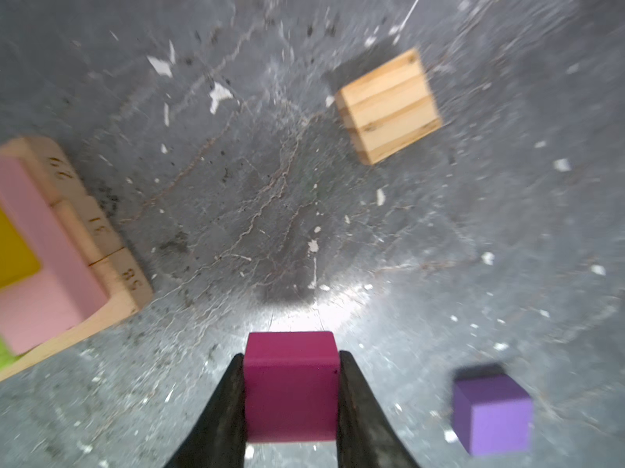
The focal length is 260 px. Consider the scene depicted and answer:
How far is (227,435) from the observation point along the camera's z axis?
72mm

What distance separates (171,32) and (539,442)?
27.1 centimetres

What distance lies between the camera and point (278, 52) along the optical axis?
10.2cm

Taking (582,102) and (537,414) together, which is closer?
(582,102)

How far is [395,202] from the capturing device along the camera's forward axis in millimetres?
123

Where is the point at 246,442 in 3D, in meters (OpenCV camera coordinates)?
(-0.022, 0.064, 0.088)

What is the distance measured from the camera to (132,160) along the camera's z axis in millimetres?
104

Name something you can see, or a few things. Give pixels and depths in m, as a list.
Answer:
- purple cube (493, 413): 0.138 m
- magenta block (291, 385): 0.083 m
- loose tan cube (390, 107): 0.099 m
- tower (40, 259): 0.082 m

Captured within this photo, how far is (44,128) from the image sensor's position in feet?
0.319

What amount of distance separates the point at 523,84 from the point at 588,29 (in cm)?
3.3

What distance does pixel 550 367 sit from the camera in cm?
15.5

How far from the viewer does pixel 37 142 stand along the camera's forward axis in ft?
0.296

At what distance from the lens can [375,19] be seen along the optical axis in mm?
104

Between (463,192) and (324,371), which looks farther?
(463,192)

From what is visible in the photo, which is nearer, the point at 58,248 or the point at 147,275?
the point at 58,248

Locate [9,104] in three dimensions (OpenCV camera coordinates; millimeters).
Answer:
(-121, -48, 94)

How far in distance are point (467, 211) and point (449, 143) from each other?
31 millimetres
